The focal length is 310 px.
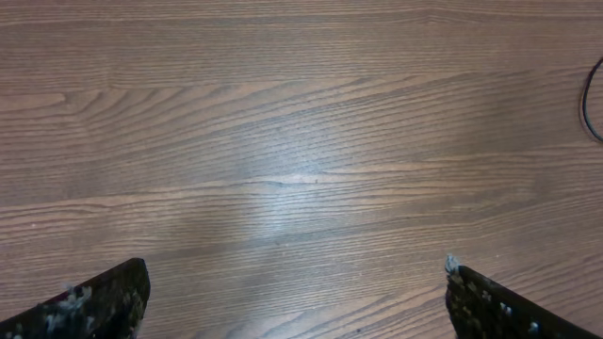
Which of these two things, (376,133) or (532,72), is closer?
(376,133)

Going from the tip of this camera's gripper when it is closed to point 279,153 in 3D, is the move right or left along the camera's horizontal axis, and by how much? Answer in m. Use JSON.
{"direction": "left", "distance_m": 0.028}

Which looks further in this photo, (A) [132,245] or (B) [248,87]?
(B) [248,87]

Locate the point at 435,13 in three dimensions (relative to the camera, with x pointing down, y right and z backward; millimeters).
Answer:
(-232, 197, -450)

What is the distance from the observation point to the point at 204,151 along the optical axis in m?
0.37

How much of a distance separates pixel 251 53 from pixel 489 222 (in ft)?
1.29

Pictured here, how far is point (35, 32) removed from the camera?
354mm

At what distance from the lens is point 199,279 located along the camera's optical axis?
1.135 feet

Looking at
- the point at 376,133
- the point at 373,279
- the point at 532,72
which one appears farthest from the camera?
the point at 532,72

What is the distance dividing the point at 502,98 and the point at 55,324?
53.7 cm

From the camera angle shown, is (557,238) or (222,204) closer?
(222,204)

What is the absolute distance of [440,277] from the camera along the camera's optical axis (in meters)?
0.39

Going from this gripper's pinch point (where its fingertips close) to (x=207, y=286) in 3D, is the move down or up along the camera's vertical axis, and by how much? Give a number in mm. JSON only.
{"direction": "down", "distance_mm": 99}

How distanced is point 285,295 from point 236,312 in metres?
0.06

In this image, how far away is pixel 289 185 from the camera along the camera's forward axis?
378 mm

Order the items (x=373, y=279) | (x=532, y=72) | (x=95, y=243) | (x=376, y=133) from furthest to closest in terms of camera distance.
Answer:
(x=532, y=72), (x=376, y=133), (x=373, y=279), (x=95, y=243)

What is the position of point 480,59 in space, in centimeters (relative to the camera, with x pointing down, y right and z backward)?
(-16.4, 26.4, -45.1)

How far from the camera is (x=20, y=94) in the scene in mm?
341

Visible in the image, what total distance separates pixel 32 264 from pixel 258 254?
237 millimetres

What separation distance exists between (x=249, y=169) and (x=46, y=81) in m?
0.25

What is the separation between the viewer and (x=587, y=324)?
41.9cm

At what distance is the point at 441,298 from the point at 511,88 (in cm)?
32.2

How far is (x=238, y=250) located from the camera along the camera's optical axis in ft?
1.17

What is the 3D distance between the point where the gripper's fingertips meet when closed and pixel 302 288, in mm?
289

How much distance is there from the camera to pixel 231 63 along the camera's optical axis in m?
0.39

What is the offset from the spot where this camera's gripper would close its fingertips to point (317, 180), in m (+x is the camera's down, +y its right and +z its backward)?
(-0.021, 0.019, -0.289)

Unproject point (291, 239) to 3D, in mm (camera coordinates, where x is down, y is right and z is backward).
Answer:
(84, -13, -369)
